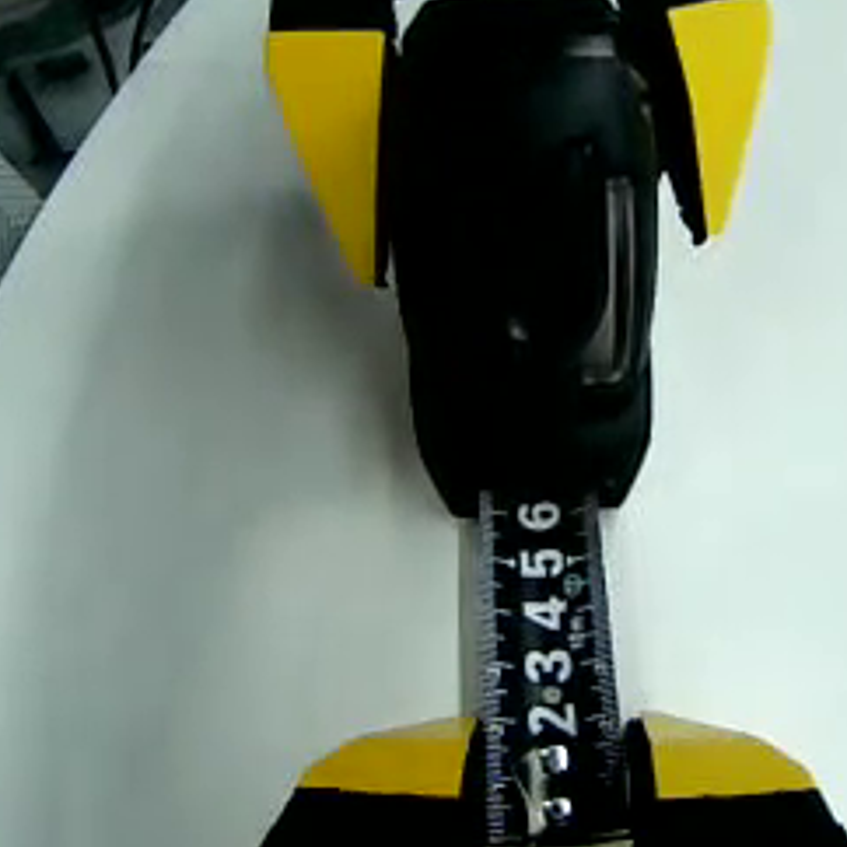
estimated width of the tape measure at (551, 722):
1 inch
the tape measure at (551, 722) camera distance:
5 inches
